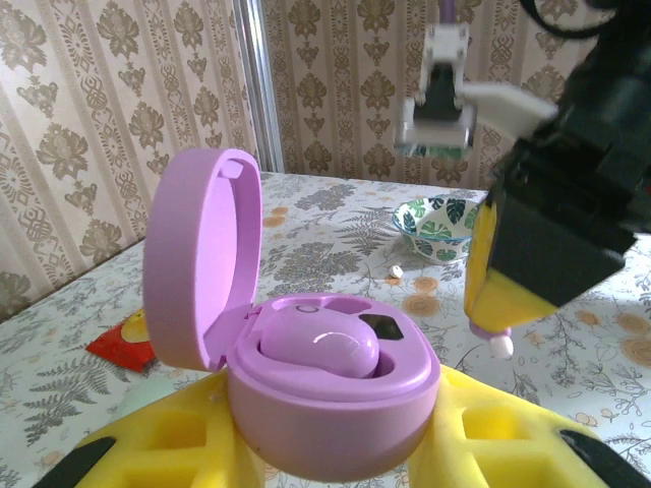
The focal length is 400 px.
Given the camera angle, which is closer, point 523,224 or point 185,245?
point 185,245

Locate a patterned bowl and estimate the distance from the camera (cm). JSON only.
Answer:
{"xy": [438, 226], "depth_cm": 54.0}

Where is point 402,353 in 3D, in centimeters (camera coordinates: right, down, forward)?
(1.5, 2.3, 8.3)

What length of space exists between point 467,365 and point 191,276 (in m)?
0.327

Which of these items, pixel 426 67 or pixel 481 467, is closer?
pixel 481 467

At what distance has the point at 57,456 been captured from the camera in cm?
30.6

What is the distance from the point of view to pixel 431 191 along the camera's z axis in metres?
0.701

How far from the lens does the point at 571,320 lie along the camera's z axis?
39.1 centimetres

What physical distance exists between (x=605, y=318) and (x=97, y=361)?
1.670 feet

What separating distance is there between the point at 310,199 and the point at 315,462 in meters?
0.656

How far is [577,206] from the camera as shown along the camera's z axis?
174mm

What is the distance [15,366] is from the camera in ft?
1.306

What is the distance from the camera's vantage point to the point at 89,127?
543 millimetres

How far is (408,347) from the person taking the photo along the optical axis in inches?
3.34

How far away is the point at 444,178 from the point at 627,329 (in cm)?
45.0

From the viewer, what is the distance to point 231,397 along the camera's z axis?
0.078 meters

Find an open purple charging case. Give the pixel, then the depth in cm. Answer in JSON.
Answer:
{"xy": [337, 407], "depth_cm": 6.7}

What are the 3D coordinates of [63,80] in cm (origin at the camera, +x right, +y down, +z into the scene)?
(-34.2, -21.1, 50.5)

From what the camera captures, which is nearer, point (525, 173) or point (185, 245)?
point (185, 245)
